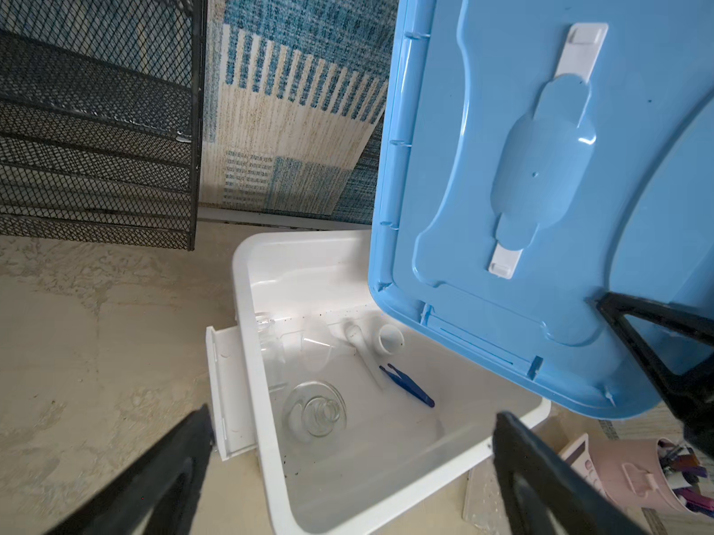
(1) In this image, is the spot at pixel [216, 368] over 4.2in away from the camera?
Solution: yes
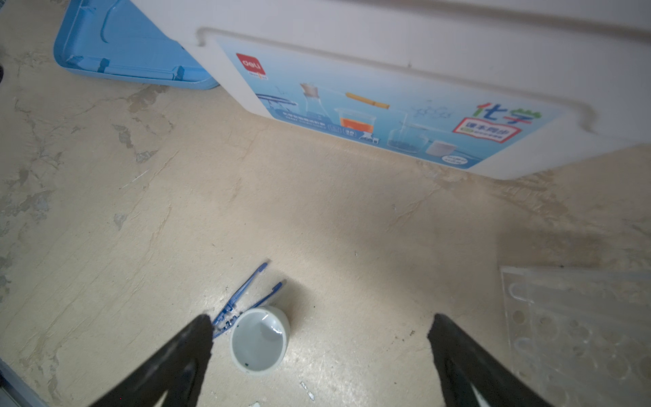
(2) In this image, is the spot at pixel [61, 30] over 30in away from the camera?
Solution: no
